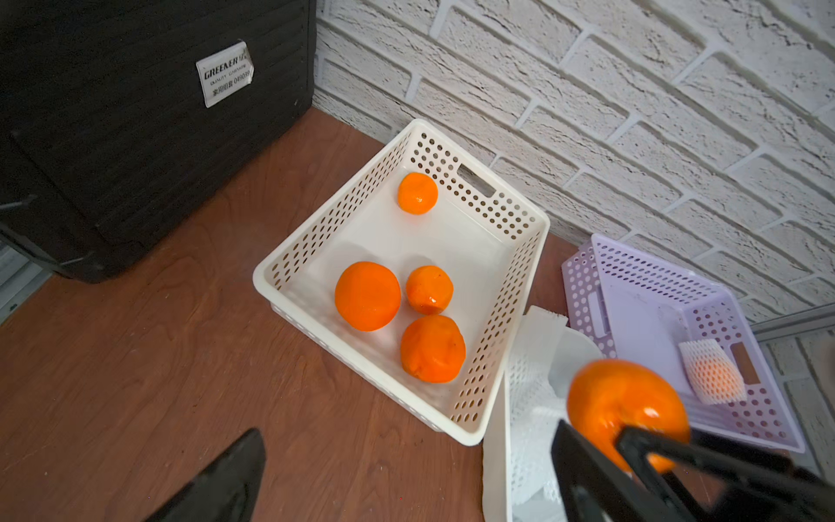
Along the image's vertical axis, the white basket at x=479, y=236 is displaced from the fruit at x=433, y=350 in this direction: up.
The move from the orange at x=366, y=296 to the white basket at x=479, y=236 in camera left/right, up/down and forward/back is 16.4 centimetres to the right, 7.9 centimetres up and 17.3 centimetres forward.
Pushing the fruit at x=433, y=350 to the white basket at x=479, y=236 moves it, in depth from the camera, farther
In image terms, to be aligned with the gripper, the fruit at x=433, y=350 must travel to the left.
